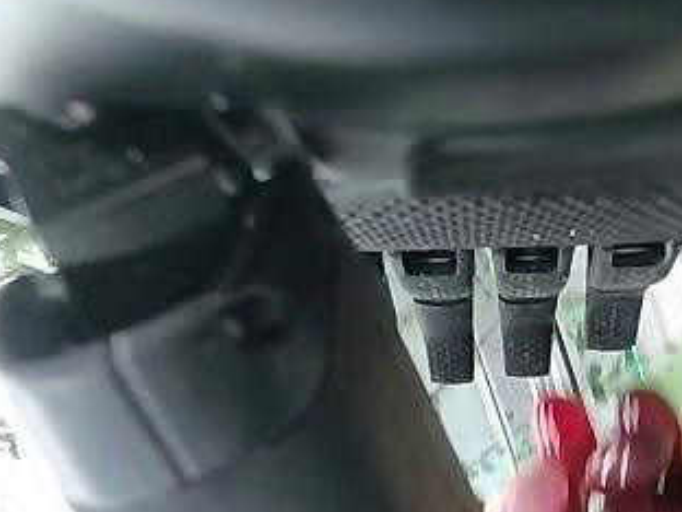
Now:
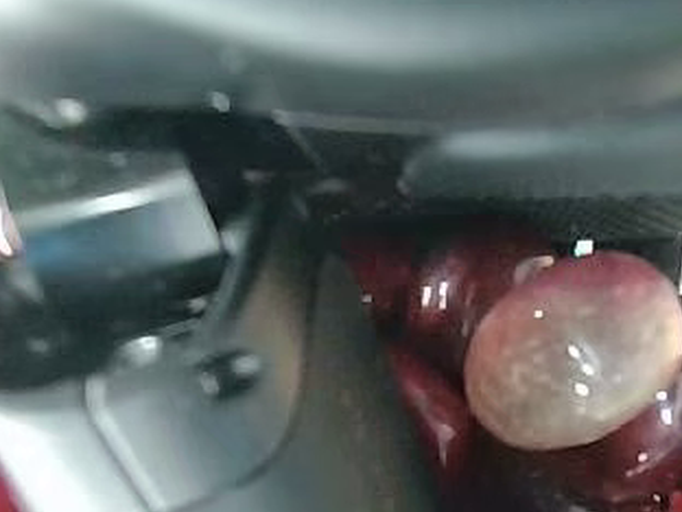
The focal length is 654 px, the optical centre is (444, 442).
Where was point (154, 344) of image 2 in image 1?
moved
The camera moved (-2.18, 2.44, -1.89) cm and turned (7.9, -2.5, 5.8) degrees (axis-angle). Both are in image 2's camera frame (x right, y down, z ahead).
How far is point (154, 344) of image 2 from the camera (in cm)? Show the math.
Match in image 1: it moved, so can't triangulate
Depth ≈ 4.9 cm
